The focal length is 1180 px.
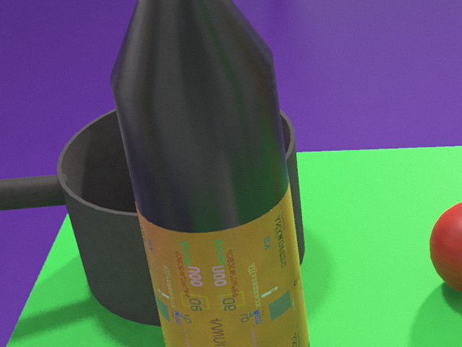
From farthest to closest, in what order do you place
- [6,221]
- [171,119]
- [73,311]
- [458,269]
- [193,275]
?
[6,221], [73,311], [458,269], [193,275], [171,119]

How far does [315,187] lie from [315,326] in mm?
172

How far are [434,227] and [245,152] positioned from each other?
228 mm

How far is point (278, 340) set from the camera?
2.239ft

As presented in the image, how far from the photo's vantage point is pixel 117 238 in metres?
0.784

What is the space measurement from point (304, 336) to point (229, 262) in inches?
3.72

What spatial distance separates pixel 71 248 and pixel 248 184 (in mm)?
324

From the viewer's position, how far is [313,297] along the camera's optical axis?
0.822 m

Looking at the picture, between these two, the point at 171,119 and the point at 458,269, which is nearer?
the point at 171,119

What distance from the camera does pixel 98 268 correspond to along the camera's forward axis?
818 mm

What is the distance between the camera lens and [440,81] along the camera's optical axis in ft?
7.991

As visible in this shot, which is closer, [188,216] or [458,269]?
[188,216]

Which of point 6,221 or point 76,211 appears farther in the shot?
point 6,221

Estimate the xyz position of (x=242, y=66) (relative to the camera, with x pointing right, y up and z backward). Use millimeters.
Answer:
(6, 54, -598)

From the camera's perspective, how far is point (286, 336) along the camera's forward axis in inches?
27.01

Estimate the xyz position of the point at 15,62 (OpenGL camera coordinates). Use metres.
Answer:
(-0.511, 0.263, -2.792)

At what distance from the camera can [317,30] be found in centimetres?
272.2

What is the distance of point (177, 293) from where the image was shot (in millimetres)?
663

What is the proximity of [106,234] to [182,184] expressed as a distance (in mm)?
184

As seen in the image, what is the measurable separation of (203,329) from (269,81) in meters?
0.151

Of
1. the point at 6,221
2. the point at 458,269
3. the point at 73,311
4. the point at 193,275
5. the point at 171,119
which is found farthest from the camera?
the point at 6,221

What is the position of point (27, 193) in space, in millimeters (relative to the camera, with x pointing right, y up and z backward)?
(-140, -14, -811)

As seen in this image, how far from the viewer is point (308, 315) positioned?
0.806 m
